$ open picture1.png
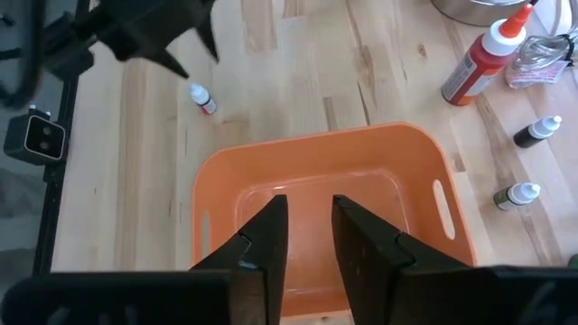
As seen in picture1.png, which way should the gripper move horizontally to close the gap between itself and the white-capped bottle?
Left.
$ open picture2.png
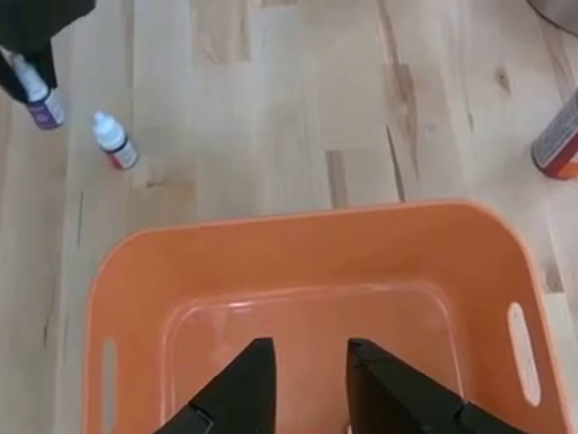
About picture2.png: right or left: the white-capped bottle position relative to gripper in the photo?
Left.
